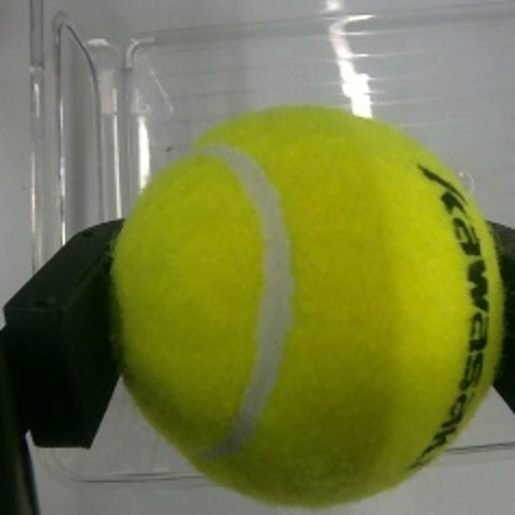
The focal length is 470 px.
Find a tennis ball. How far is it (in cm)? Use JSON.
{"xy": [308, 284], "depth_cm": 6.5}
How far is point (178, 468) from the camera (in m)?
0.176
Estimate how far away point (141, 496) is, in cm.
17.5
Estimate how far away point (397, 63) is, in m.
0.203
